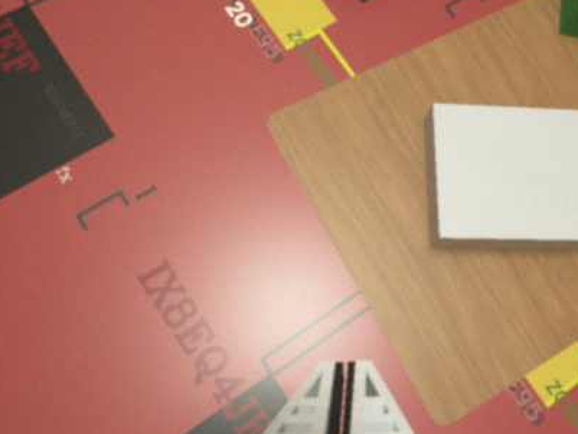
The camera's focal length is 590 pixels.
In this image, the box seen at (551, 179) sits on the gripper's right.
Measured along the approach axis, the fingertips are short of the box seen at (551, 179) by thirty centimetres.
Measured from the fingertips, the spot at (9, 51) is forty-three centimetres away.
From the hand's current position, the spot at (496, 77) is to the right.
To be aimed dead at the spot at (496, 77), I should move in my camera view up.
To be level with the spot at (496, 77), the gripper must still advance thirty-eight centimetres.
